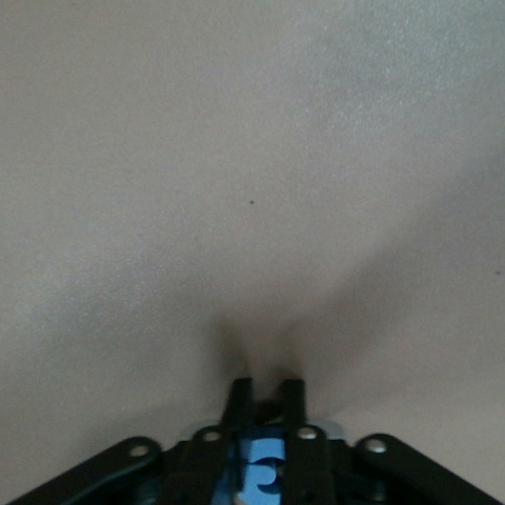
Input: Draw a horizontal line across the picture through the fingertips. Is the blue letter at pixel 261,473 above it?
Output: No.
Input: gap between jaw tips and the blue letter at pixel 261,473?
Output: Close to 0.027 metres.
